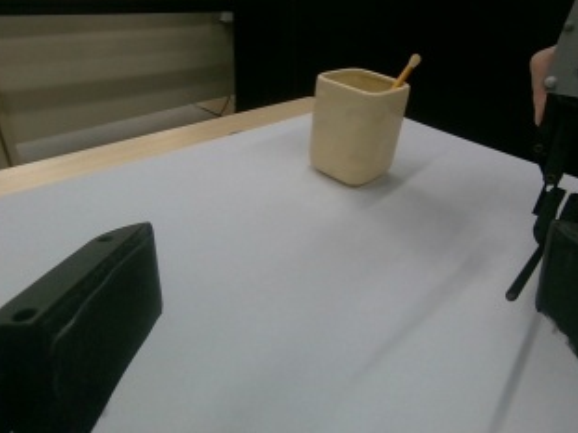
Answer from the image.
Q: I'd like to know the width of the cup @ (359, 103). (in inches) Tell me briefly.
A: The real width of the cup @ (359, 103) is roughly 3.8in.
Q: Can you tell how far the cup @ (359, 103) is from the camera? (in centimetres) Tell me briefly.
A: From the lens, the cup @ (359, 103) is about 40.3cm away.
